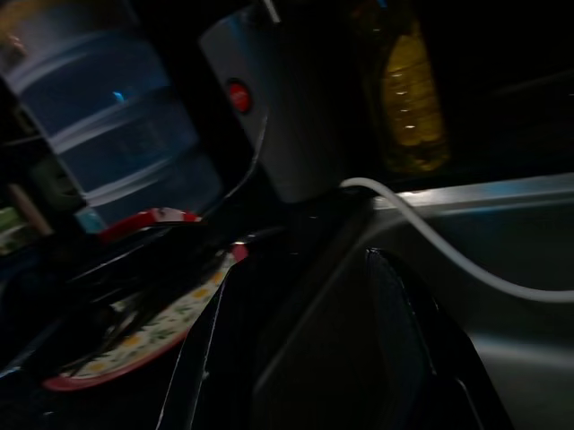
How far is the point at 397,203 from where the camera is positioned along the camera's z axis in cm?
40.5

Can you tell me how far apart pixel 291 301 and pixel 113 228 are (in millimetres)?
249

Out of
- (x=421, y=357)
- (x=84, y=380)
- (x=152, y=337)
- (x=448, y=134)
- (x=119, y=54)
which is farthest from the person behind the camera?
(x=119, y=54)

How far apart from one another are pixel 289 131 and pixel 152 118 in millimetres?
259

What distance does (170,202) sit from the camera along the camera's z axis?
588 millimetres

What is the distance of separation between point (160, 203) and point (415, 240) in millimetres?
394

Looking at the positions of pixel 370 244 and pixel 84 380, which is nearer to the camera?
pixel 84 380

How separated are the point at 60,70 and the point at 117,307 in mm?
363

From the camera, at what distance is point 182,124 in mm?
606

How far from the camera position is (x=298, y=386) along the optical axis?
29.8cm

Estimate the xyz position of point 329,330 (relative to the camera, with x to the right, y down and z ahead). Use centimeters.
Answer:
(4.1, 11.4, 33.8)

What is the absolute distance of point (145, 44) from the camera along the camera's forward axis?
0.560 metres

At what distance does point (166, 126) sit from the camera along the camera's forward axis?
583 mm

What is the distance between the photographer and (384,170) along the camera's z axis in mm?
462

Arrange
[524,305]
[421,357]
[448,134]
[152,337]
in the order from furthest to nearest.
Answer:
[448,134], [524,305], [152,337], [421,357]

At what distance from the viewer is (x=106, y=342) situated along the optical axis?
317 millimetres

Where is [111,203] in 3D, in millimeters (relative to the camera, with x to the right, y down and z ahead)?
(-278, -7, 577)

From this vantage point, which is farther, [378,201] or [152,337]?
[378,201]

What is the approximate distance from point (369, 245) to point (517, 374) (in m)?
0.202

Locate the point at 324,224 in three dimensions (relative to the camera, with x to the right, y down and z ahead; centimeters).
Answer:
(4.3, 1.8, 40.4)

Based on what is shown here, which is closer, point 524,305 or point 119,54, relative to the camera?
point 524,305

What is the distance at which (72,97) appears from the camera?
0.522m

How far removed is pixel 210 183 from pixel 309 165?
0.248 m
